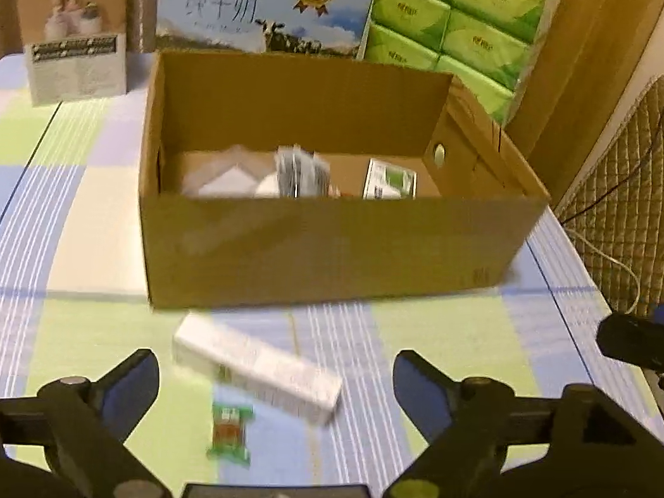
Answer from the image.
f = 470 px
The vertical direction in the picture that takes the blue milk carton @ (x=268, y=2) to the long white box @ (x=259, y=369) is down.
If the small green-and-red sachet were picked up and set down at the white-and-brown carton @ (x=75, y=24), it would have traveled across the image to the left.
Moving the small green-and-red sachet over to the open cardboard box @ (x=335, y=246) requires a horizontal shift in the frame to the right.
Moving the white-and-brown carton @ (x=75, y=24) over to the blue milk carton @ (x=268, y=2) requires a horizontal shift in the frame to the right.
